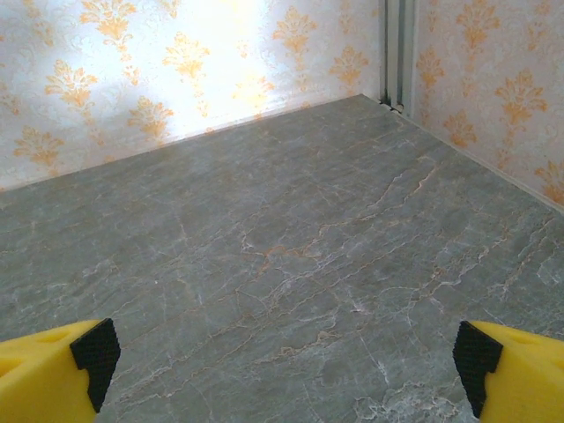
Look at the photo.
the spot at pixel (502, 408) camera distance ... 75 millimetres.
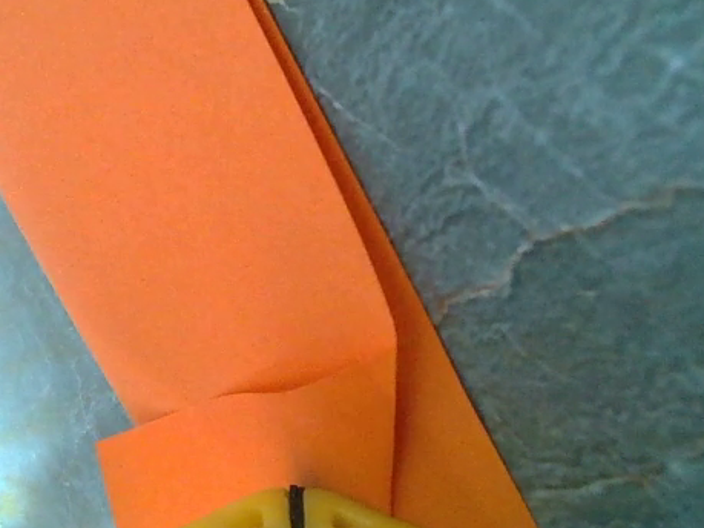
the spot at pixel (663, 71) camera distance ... 40 millimetres.
